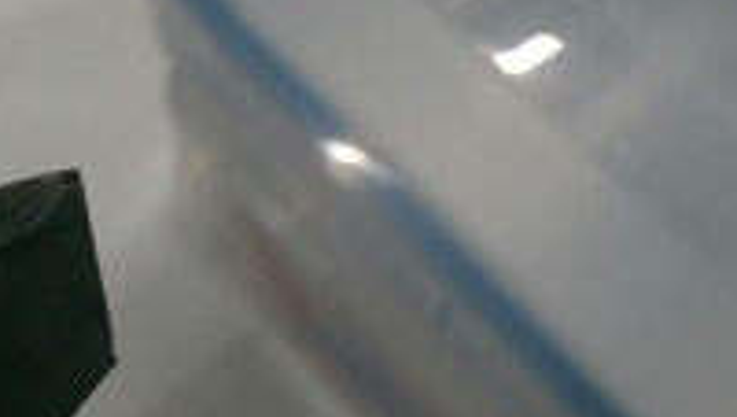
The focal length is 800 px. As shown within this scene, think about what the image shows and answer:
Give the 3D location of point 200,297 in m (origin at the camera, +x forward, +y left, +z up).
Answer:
(0.148, 0.030, -0.016)

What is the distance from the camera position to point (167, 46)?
0.560 feet

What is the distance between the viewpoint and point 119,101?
0.16 m

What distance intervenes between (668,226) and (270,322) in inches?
3.67

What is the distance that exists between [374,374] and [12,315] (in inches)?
3.24

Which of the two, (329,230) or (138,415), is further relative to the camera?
(329,230)

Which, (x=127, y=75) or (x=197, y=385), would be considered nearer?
(x=197, y=385)

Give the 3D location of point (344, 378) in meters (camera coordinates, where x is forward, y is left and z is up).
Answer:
(0.147, 0.004, -0.031)

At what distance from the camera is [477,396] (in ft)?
0.49

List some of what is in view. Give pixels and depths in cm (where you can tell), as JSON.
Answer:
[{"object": "box lid", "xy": [617, 149]}, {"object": "reddish stuff", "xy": [292, 278], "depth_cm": 15.4}]

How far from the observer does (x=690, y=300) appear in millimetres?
170

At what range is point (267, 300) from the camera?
151 millimetres

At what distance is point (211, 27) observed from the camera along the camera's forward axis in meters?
0.17

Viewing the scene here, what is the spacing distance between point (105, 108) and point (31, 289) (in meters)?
0.09

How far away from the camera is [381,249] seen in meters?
0.16

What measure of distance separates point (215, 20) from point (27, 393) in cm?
11.2

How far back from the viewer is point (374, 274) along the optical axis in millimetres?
156

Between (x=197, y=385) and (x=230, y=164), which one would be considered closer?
(x=197, y=385)
